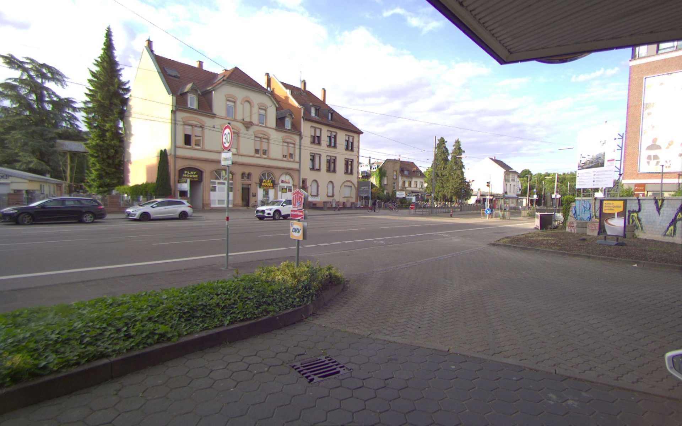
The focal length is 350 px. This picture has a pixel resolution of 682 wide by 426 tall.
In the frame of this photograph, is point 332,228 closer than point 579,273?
No

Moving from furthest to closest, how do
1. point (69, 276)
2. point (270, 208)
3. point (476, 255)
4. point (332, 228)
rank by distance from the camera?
point (270, 208)
point (332, 228)
point (476, 255)
point (69, 276)

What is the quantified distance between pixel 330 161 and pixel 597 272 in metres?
43.5

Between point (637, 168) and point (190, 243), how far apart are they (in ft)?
127

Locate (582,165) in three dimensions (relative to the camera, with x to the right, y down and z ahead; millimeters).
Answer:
(12655, -2561, 18503)

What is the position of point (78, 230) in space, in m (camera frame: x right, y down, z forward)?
(-11.28, 0.60, 14.90)

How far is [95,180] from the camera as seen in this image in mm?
38727

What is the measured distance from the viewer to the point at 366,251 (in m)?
11.6

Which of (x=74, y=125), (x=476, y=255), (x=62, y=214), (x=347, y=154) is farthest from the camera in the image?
(x=74, y=125)

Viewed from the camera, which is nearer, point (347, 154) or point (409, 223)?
point (409, 223)

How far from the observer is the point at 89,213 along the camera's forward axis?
21322mm

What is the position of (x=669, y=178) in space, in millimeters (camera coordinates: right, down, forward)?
(28572, -3158, 30675)

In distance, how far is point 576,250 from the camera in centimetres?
1030

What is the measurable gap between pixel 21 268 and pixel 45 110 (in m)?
75.0

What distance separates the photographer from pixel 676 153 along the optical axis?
99.5 ft

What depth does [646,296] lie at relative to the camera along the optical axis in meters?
5.72

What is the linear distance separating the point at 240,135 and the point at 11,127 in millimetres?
52021

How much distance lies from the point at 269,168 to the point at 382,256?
32669 millimetres

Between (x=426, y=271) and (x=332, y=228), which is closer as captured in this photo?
(x=426, y=271)

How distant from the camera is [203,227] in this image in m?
17.4

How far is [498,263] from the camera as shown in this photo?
9.14m

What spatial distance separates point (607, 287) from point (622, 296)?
578 mm

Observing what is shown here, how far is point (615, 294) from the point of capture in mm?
5971
